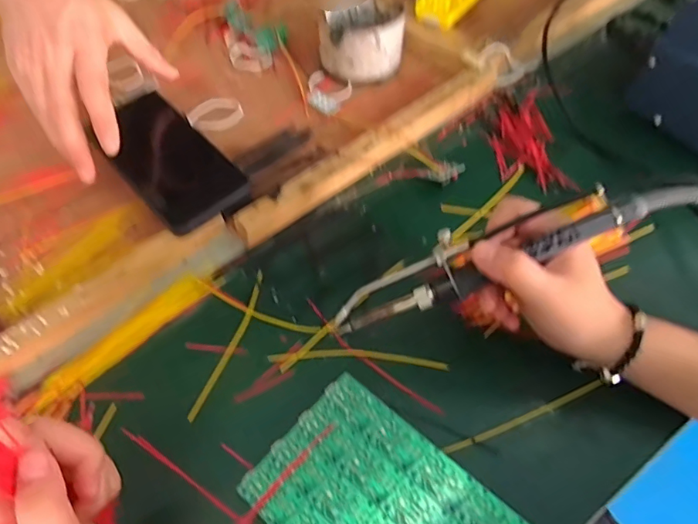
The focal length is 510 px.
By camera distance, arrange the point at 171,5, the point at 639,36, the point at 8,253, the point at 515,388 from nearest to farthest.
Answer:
1. the point at 515,388
2. the point at 8,253
3. the point at 639,36
4. the point at 171,5

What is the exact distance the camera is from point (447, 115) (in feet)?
1.62

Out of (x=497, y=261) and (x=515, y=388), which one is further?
(x=515, y=388)

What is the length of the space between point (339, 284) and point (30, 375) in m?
0.24

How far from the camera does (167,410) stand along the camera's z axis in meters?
0.34

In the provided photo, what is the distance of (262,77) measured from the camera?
545 mm

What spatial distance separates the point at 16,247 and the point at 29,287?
0.159ft

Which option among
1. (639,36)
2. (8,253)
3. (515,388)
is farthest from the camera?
(639,36)

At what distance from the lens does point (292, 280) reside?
1.329 ft

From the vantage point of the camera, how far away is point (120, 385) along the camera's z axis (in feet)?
1.16

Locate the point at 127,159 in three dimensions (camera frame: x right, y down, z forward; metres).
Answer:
(-0.222, -0.101, 0.499)

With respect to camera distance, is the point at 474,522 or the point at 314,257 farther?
the point at 314,257

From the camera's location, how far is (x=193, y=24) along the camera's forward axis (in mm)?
603

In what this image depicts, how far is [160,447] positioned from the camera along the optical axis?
0.33 metres

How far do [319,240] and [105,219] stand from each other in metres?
0.19

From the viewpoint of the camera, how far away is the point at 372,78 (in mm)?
522

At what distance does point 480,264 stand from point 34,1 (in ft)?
1.28

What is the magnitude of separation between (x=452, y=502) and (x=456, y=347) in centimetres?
11.2

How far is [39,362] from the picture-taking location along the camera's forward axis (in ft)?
1.17

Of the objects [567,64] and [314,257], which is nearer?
[314,257]

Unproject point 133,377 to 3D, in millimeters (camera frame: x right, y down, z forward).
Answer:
(-158, 85, 357)

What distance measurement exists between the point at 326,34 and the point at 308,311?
0.28 m

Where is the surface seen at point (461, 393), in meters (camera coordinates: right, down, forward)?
(0.080, 0.096, 0.376)
